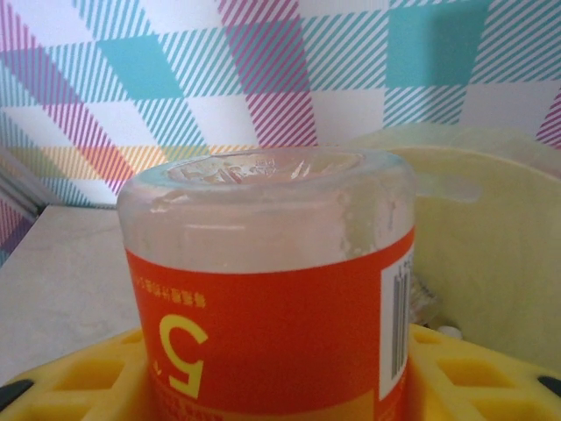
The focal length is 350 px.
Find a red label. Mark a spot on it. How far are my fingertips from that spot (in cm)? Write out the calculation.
Where the fingertips would meet: pixel (281, 341), depth ≈ 9.3 cm
Red label: pixel (279, 344), depth ≈ 5.5 cm
Forward = object depth - fingertip depth = 5.5 - 9.3 = -3.8 cm
Right of the fingertips ≈ -0.1 cm
Down from the fingertips ≈ -1.4 cm
Distance = √(forward² + right² + down²) = √((-3.8)² + (-0.1)² + (-1.4)²) = 4.1 cm
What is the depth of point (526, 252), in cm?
27.4
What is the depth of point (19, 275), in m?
0.672
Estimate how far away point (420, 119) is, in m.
0.419
